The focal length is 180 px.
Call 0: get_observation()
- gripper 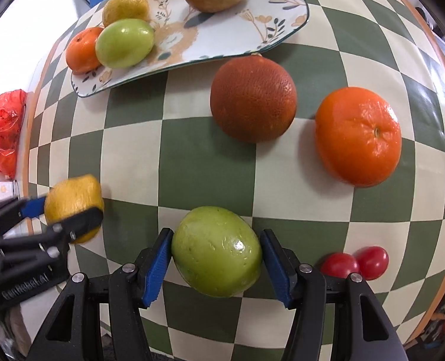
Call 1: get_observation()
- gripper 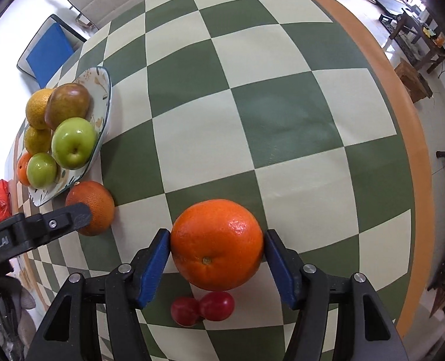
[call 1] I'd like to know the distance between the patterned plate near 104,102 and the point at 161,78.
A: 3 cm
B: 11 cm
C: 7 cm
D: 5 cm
C
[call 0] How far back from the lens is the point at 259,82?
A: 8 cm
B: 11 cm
A
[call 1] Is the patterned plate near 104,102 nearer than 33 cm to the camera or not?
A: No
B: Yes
B
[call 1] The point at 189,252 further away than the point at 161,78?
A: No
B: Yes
A
